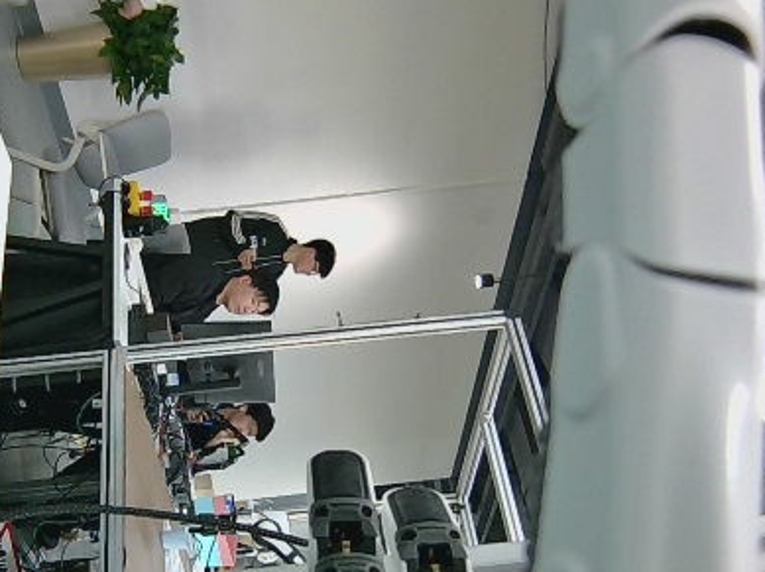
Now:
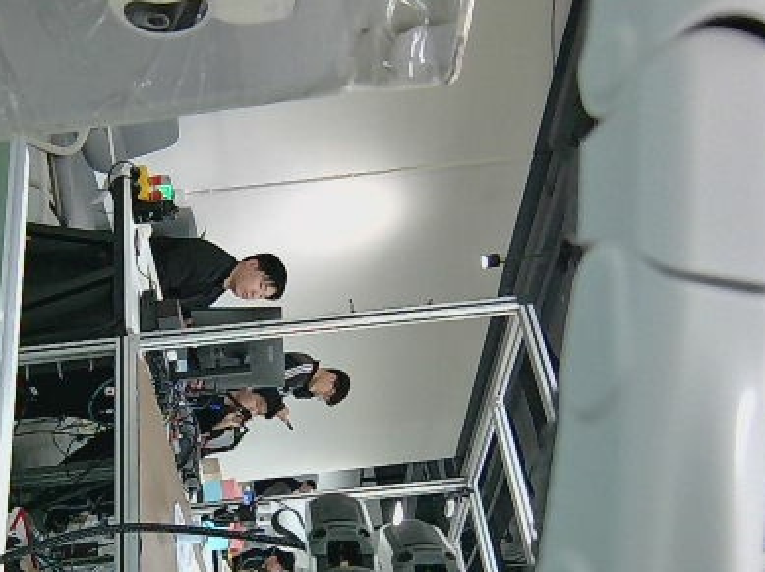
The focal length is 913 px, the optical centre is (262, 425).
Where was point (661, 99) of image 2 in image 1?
moved
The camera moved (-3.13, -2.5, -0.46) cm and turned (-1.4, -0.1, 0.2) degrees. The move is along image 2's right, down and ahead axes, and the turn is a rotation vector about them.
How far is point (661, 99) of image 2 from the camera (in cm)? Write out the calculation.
Same point in image 1: it moved, so can't triangulate
Estimated depth ≈ 8.2 cm
